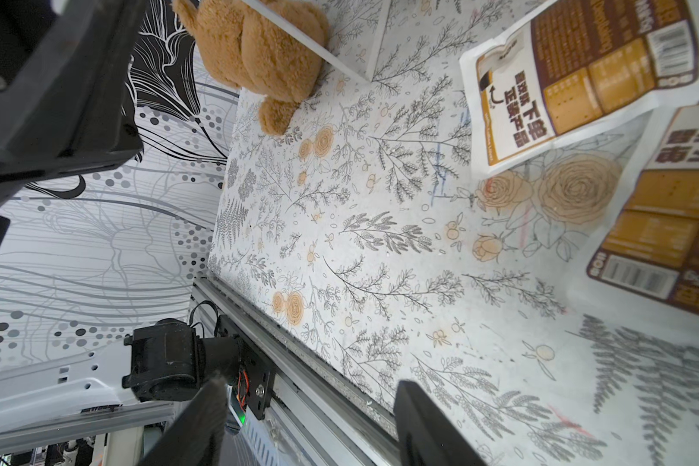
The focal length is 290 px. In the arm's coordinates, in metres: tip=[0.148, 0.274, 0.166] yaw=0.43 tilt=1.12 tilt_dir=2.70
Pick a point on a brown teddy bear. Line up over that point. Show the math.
Brown teddy bear: pixel (255, 57)
Where the gripper would land: (507, 365)
Error right in the picture ≈ -0.185 m
Error up in the picture ≈ 0.318 m
Picture right, in the arm's axes = (cos(yaw), sin(yaw)) = (cos(0.43), sin(0.43)) = (0.909, 0.417)
Picture up, in the arm's axes = (-sin(yaw), cos(yaw)) = (-0.417, 0.909)
Move = error right * picture right + error up * picture up = -0.185 * (0.909, 0.417) + 0.318 * (-0.417, 0.909) = (-0.301, 0.212) m
Goal = tip + move = (0.148, 0.274) + (-0.301, 0.212) = (-0.153, 0.486) m
Length of the move = sqrt((-0.301)^2 + 0.212^2) = 0.368 m
Lined up to begin with (within 0.02 m)? 0.368 >= 0.02, so no
